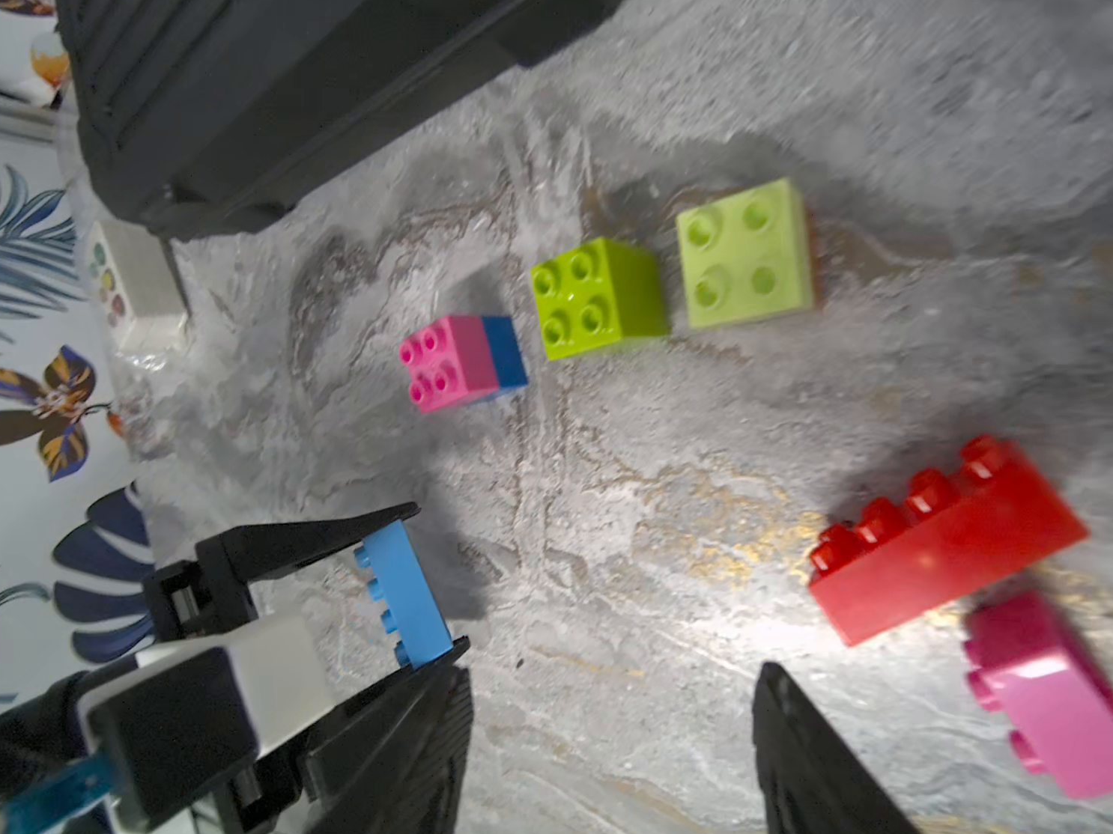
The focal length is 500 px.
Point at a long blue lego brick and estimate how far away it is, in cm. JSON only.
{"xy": [403, 594], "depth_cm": 24.5}
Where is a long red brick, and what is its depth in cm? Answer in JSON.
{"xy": [944, 540], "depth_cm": 12.6}
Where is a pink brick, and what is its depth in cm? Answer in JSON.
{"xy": [1062, 708], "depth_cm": 11.8}
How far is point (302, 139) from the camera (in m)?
0.23
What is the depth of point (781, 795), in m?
0.08
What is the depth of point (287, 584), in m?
0.38
